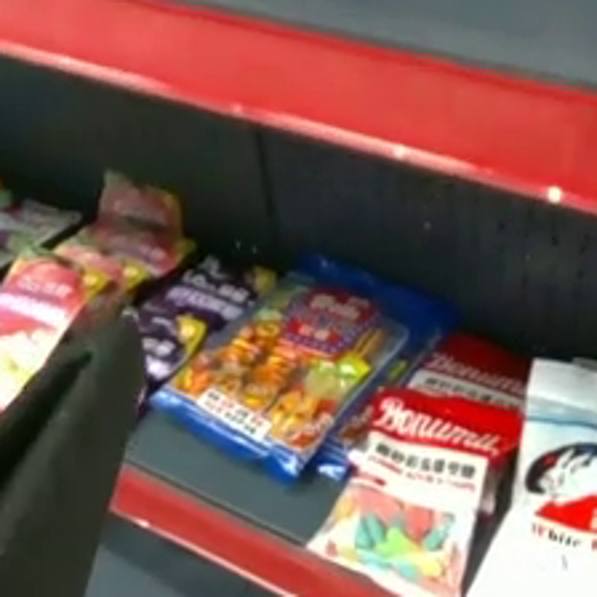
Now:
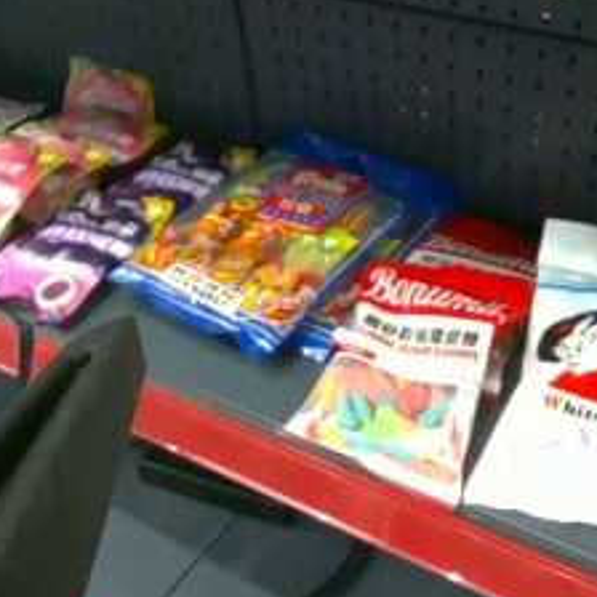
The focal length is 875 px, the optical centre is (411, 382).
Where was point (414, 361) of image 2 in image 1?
[419, 487]
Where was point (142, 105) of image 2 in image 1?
[171, 217]
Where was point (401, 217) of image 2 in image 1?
[406, 340]
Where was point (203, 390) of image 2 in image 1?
[236, 509]
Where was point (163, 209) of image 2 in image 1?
[196, 329]
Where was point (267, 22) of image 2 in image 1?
[287, 161]
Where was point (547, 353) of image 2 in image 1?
[534, 484]
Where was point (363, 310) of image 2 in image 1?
[375, 438]
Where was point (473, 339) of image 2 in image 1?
[470, 472]
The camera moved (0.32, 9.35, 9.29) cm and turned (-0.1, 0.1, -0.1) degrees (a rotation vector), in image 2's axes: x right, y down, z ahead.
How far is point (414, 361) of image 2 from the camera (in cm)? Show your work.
In image 1: (419, 487)
Lens distortion: small
Without the rotation = (419, 487) rotated by (0.1, -0.1, 0.1) degrees = (417, 485)
Shift in y = 485 − 361 = 124 px
Pixels from centre = 485 − 382 = 103 px
Depth = (focal length × move down − pixels from centre × move ahead) ÷ shift = (875 × 9.35 − 103 × 9.29) ÷ 124 = (8181.25 − 956.87) ÷ 124 = 7224.38 ÷ 124 = 58.3 cm
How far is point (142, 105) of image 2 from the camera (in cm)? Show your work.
In image 1: (171, 217)
Lens distortion: small
Without the rotation = (171, 217) rotated by (0.1, -0.1, 0.1) degrees = (170, 215)
Shift in y = 215 − 105 = 110 px
Pixels from centre = 215 − 382 = -167 px
Depth = (focal length × move down − pixels from centre × move ahead) ÷ shift = (875 × 9.35 − (-167) × 9.29) ÷ 110 = (8181.25 − (-1551.43)) ÷ 110 = 9732.68 ÷ 110 = 88.5 cm
